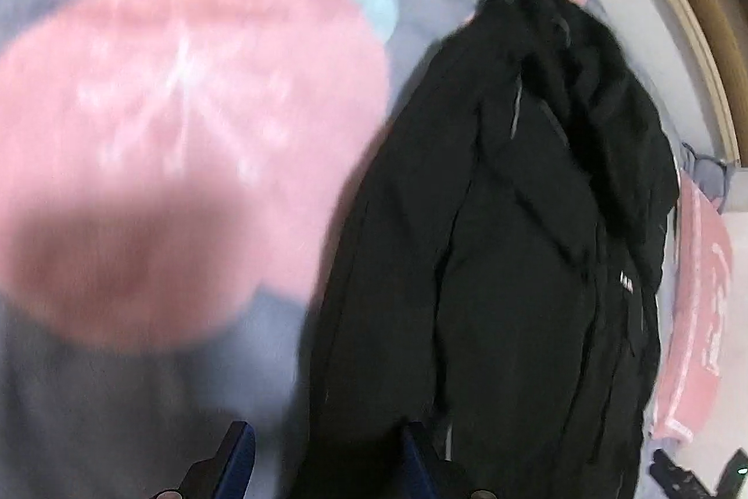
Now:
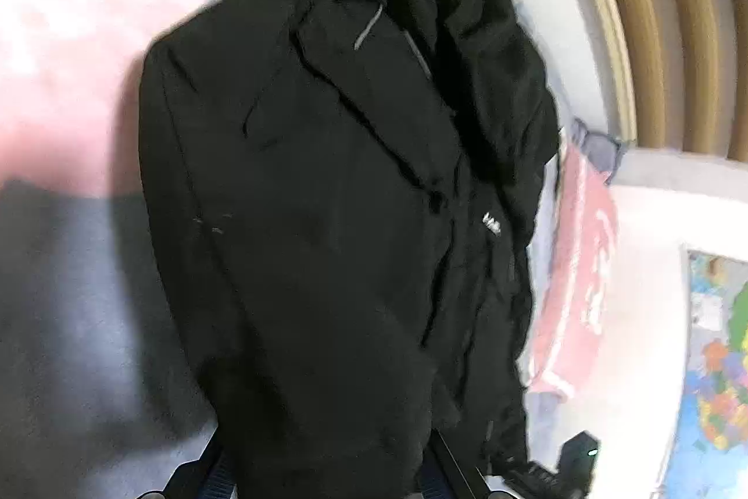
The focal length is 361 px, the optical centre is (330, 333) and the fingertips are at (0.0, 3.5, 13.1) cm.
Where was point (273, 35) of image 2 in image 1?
[467, 150]
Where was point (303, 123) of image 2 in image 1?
[492, 229]
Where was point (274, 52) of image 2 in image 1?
[468, 166]
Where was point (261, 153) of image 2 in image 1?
[460, 267]
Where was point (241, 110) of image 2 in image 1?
[446, 230]
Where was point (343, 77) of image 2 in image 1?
[513, 173]
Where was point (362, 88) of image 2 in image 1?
[526, 178]
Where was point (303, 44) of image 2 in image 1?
[485, 150]
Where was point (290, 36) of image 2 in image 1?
[475, 145]
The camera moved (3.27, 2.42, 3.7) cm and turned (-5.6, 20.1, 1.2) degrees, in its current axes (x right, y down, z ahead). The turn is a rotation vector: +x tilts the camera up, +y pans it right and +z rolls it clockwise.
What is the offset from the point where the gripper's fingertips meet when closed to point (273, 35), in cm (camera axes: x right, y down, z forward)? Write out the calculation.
Match in image 1: (467, 150)
Lens distortion: too large to triangulate
Estimated depth ~ 11.9 cm
Right of the camera ~ -2.6 cm
Down from the camera ~ -13.3 cm
Offset = (right, down, depth) - fingertips = (-2.6, -13.3, 11.9) - (0.0, 3.5, 13.1) = (-2.6, -16.8, -1.2) cm
Is that point where the fingertips would close? no
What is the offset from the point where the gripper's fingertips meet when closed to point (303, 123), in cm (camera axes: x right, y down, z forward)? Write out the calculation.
Match in image 1: (492, 229)
Lens distortion: too large to triangulate
Estimated depth ~ 14.5 cm
Right of the camera ~ -1.3 cm
Down from the camera ~ -9.6 cm
Offset = (right, down, depth) - fingertips = (-1.3, -9.6, 14.5) - (0.0, 3.5, 13.1) = (-1.3, -13.1, 1.4) cm
Is that point where the fingertips would close? no
